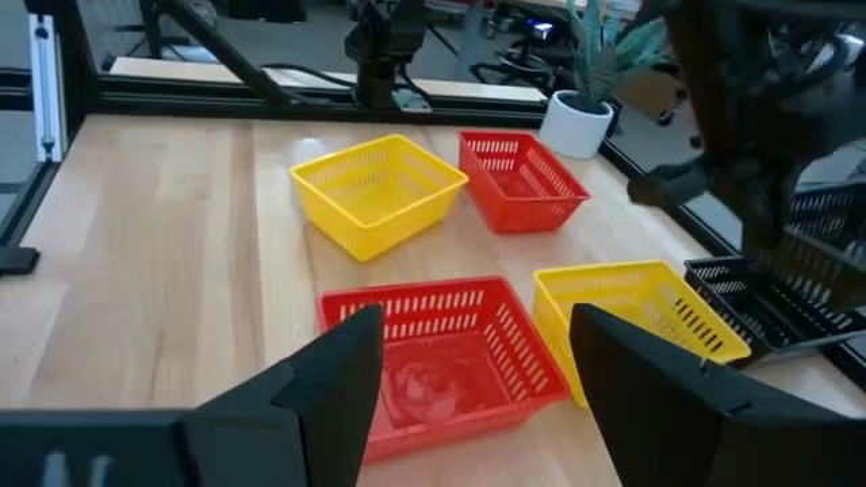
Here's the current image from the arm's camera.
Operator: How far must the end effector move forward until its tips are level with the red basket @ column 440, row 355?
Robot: It's 204 mm.
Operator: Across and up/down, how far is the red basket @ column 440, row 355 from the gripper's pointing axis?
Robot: Move the gripper 8 mm left and 149 mm down.
